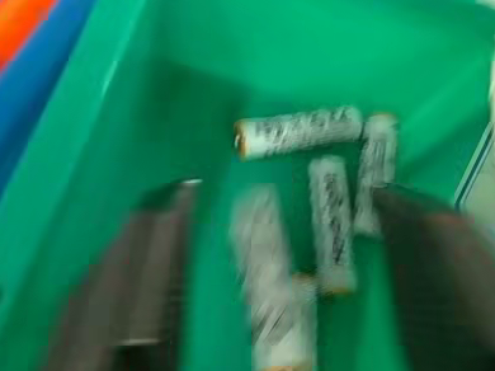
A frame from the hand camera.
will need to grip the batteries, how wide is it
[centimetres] 1.4
